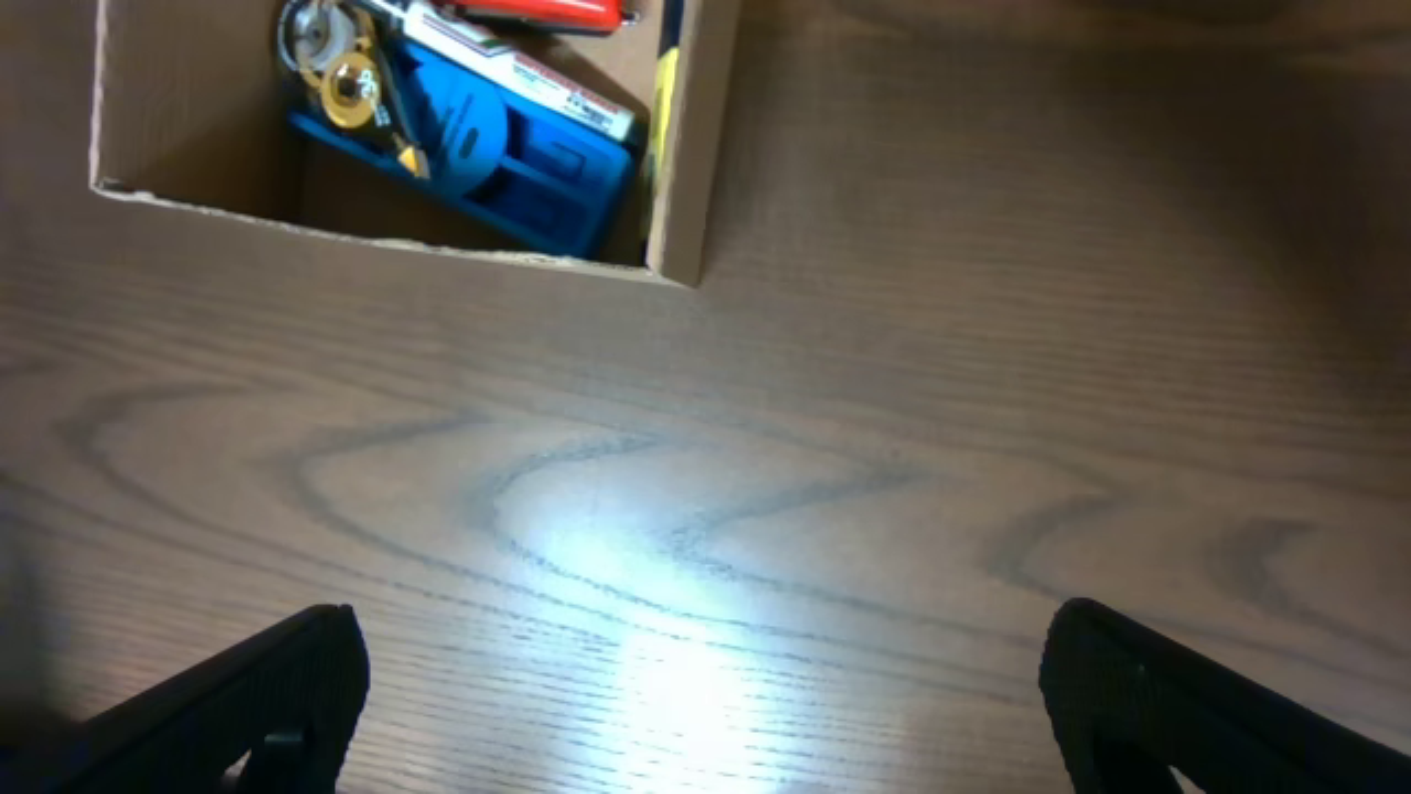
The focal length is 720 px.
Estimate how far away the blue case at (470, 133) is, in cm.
28.6
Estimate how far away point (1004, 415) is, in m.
0.303
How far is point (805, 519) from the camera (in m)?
0.316
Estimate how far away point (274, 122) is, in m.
0.300
